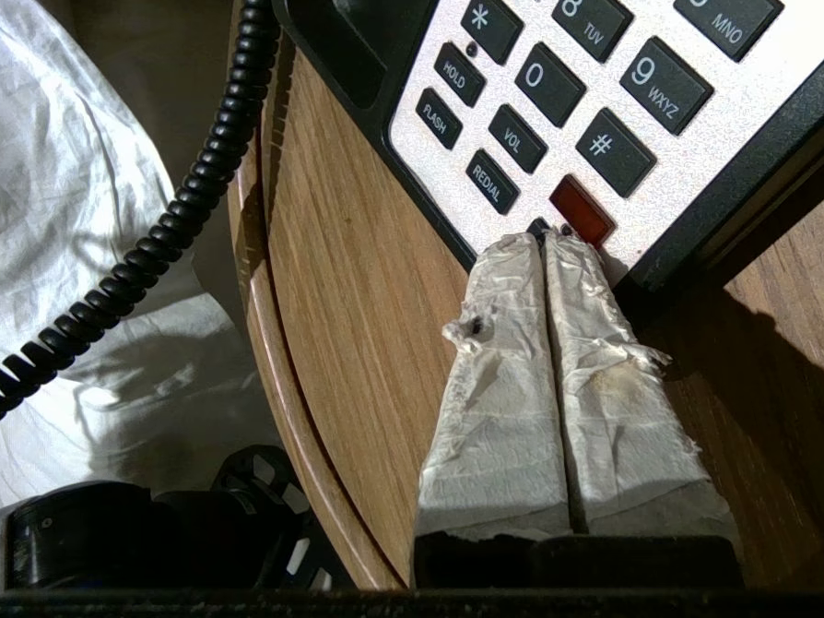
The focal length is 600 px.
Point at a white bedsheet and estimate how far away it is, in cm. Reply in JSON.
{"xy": [32, 185], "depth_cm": 38.0}
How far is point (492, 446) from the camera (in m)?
0.078
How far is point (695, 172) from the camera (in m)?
0.101
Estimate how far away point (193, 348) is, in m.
0.486
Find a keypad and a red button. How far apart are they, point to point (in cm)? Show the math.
Keypad: pixel (491, 24), depth: about 12.4 cm
Red button: pixel (590, 222), depth: about 11.9 cm
Difference across the image: about 4.7 cm
Depth difference = 12.4 - 11.9 = 0.5 cm
Distance = sqrt(difference across the image^2 + depth difference^2) = sqrt(4.7^2 + 0.5^2) = 4.7 cm
